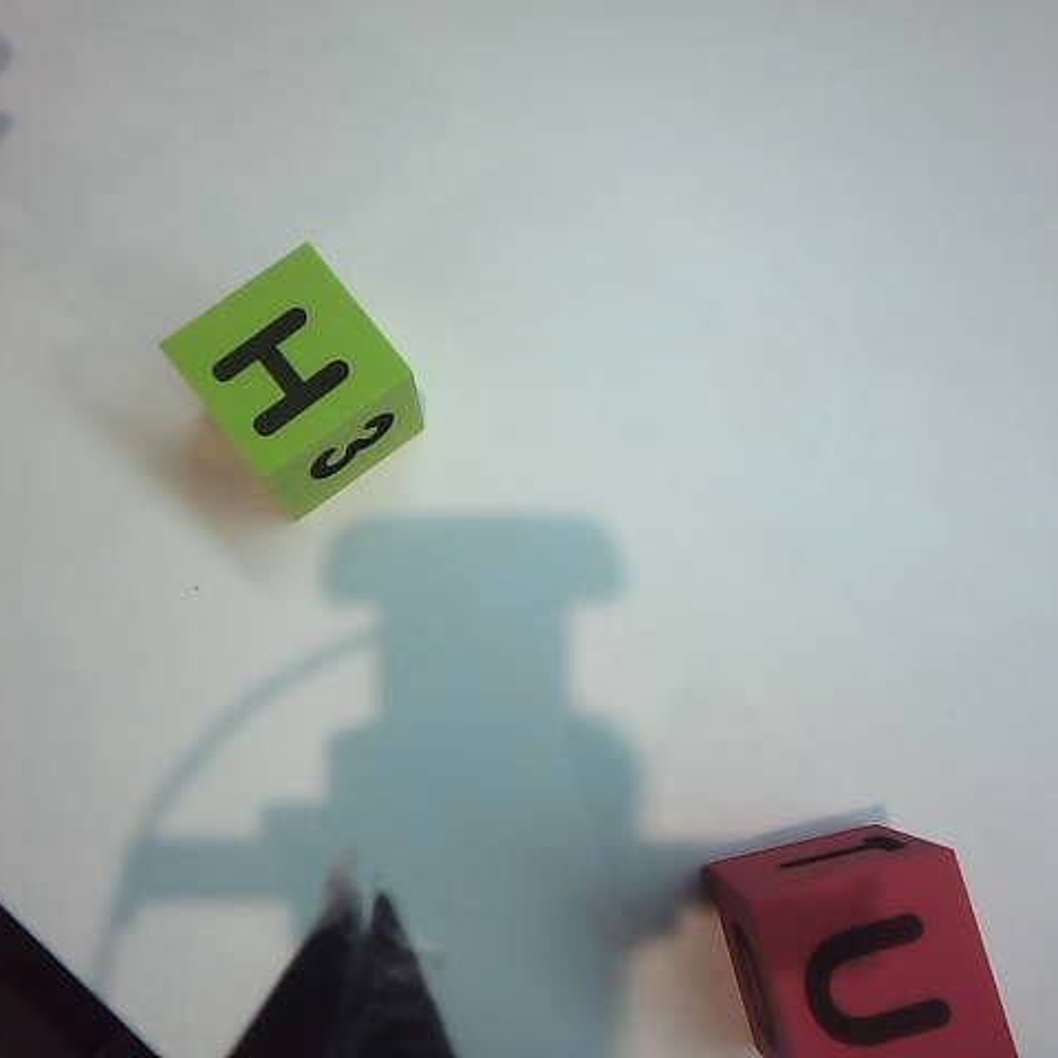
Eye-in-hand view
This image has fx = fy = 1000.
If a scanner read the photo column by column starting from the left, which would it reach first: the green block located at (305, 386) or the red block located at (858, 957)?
The green block.
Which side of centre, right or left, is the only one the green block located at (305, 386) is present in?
Left.
